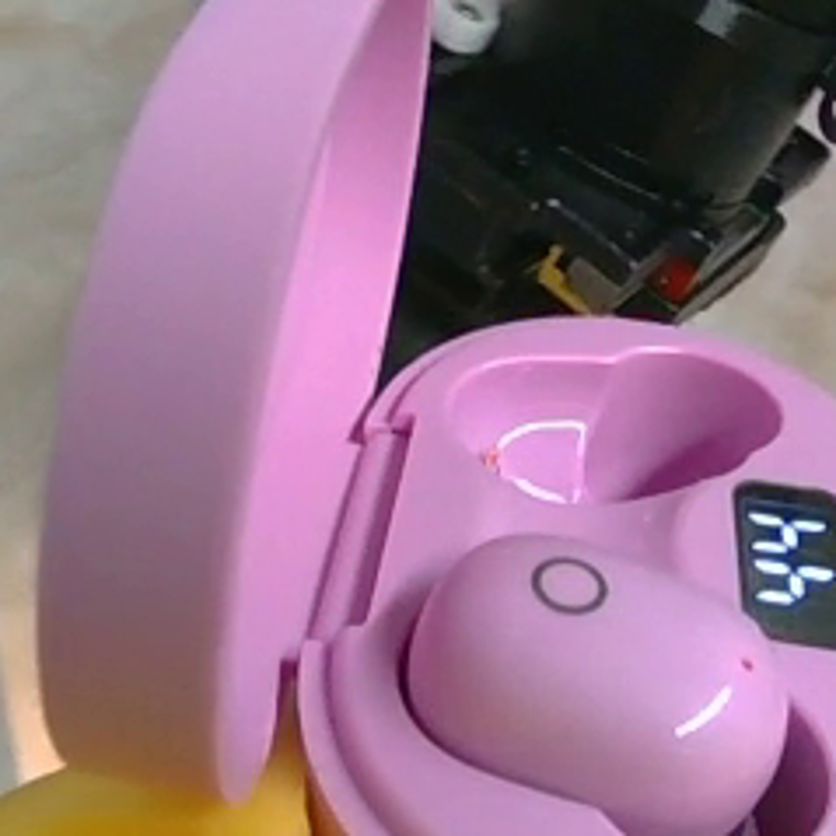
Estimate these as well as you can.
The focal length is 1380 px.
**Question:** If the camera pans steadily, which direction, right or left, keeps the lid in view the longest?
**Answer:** left

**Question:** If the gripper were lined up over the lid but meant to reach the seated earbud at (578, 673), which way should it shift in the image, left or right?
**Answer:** right

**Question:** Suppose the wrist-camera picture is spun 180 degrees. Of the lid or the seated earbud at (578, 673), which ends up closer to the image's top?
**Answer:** the seated earbud

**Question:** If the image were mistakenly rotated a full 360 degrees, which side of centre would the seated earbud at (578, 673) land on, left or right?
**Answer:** right

